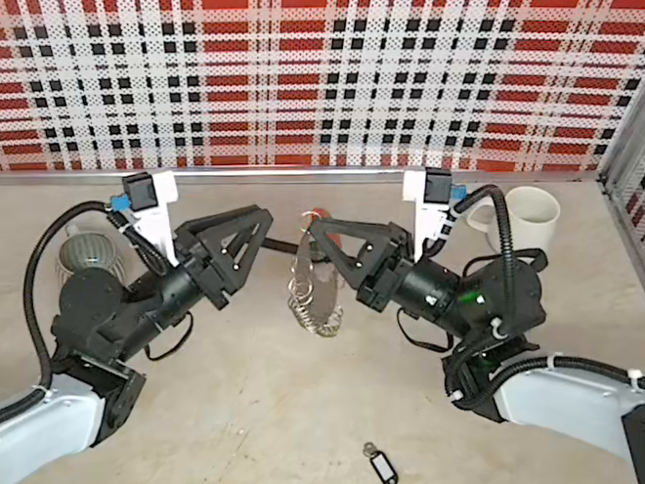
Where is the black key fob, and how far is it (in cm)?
(378, 460), 90.8 cm
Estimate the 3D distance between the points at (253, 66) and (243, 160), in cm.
20.5
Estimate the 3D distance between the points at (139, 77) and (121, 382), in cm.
62.7
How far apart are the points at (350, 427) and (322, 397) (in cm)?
5.6
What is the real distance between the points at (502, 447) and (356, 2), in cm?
64.9
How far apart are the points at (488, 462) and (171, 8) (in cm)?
76.5
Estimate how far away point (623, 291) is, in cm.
107.7
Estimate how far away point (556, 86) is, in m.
1.16
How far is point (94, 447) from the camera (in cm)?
65.3
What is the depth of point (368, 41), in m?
1.11
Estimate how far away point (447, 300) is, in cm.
72.5
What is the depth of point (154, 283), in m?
0.69
